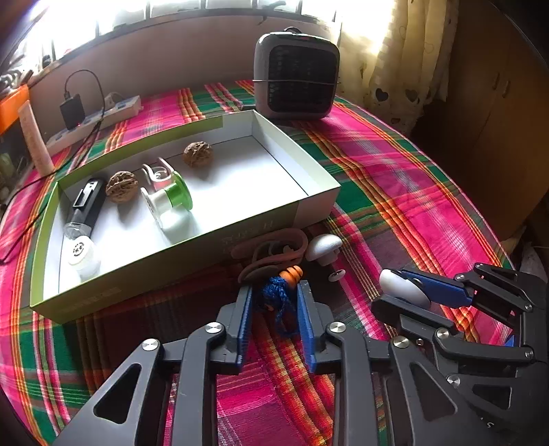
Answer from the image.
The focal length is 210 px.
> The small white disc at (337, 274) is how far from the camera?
The small white disc at (337, 274) lies at roughly 13.0 cm from the camera.
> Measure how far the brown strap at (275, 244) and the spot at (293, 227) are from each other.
From the brown strap at (275, 244) to the spot at (293, 227) it is 2.2 cm.
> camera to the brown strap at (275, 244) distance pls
The camera sees the brown strap at (275, 244) at a depth of 13.3 cm.
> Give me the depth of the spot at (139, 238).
Seen from the camera, the spot at (139, 238) lies at a depth of 13.9 cm.
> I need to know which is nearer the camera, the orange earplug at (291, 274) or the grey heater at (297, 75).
Of the orange earplug at (291, 274) and the grey heater at (297, 75), nearest the camera position is the orange earplug.
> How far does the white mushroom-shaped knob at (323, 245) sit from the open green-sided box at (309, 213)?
From the open green-sided box at (309, 213) to the white mushroom-shaped knob at (323, 245) it is 2.9 cm.
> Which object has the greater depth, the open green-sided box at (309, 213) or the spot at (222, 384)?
Between the open green-sided box at (309, 213) and the spot at (222, 384), the one lying at greater depth is the open green-sided box at (309, 213).
